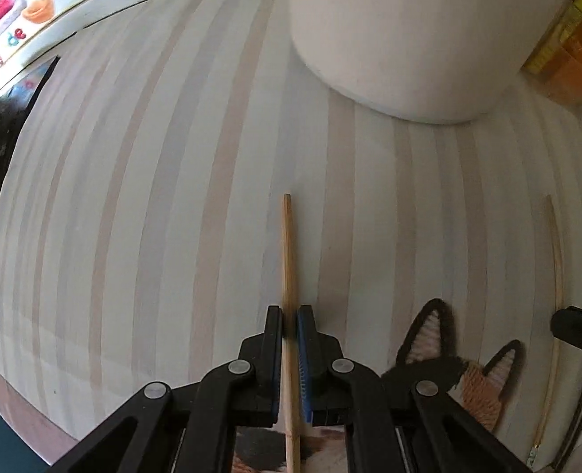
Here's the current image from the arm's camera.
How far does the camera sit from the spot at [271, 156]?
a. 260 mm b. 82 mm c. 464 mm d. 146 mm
d.
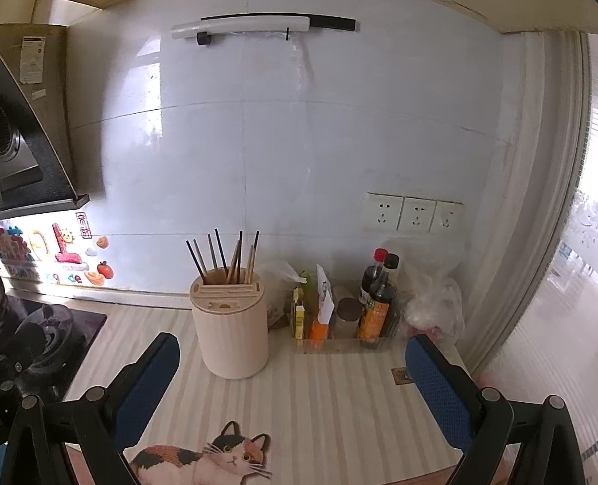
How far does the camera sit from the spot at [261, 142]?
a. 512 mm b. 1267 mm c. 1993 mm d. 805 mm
a.
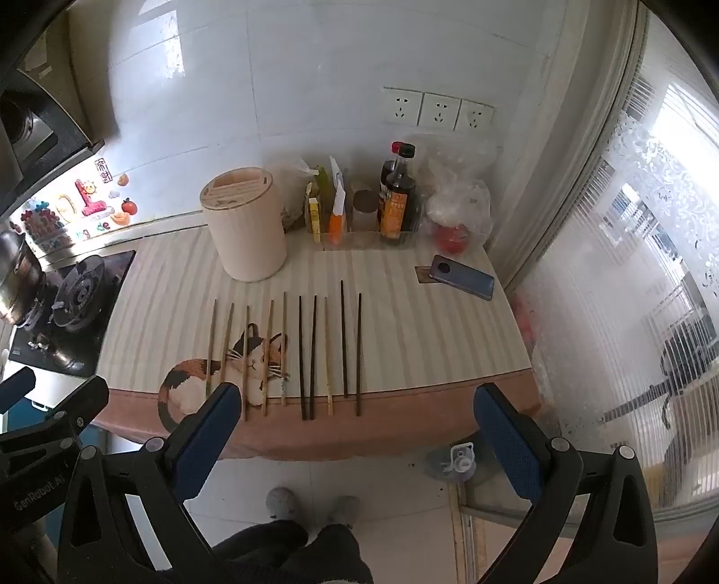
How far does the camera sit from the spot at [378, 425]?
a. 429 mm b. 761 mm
a.
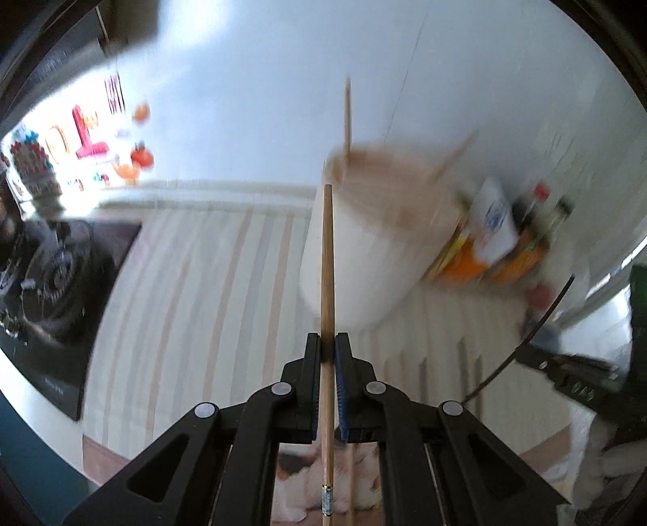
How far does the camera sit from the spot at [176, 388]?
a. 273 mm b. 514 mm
a.
